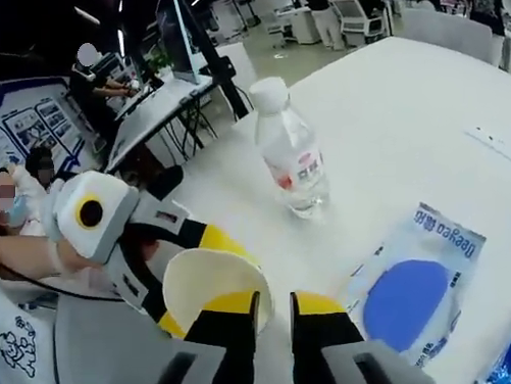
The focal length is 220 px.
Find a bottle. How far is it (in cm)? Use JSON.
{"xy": [286, 140], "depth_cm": 18.2}
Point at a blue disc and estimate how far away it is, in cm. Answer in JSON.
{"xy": [403, 300], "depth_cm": 16.5}
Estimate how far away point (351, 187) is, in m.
0.28
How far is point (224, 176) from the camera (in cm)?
38.6
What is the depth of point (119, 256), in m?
0.15
